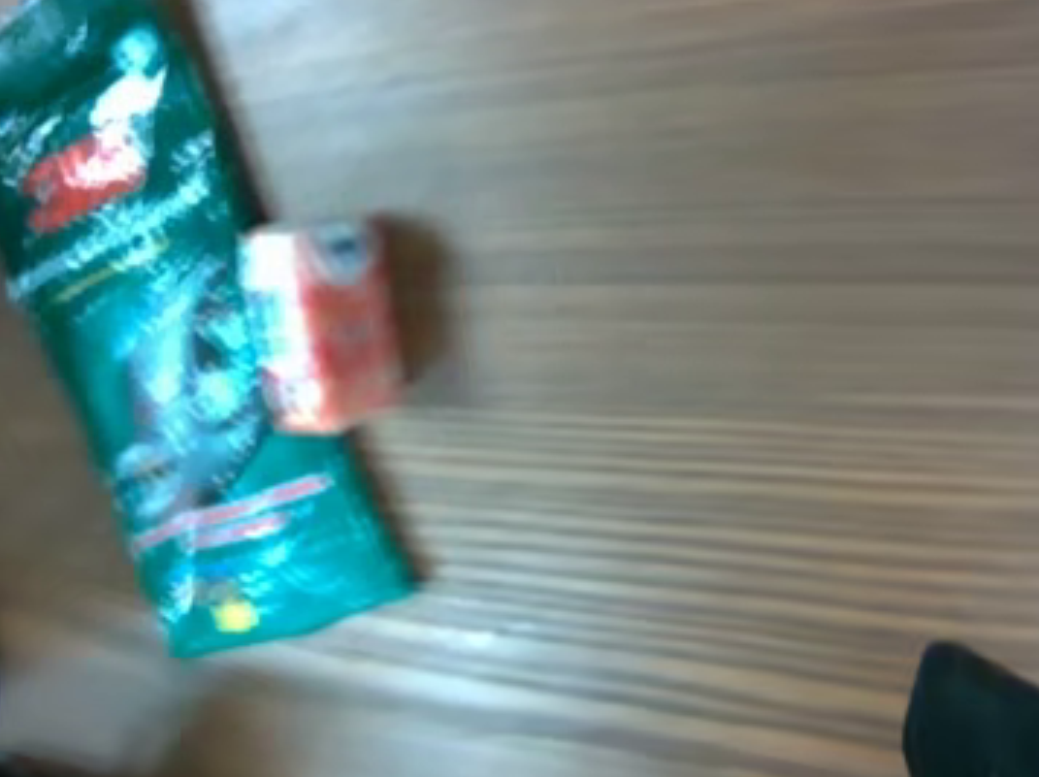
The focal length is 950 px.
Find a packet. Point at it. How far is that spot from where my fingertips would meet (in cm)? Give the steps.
Where the fingertips would meet: pixel (448, 687), depth ~ 9.5 cm
Packet: pixel (62, 97), depth ~ 39.8 cm
Forward = object depth - fingertip depth = 39.8 - 9.5 = 30.3 cm
Right of the fingertips ~ -16.4 cm
Down from the fingertips ~ -13.8 cm
Total distance = sqrt(forward**2 + right**2 + down**2) = sqrt(30.3**2 + (-16.4)**2 + (-13.8)**2) = 37.1 cm
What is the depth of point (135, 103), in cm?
38.3
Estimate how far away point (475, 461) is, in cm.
36.9
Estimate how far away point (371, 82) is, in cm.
35.5
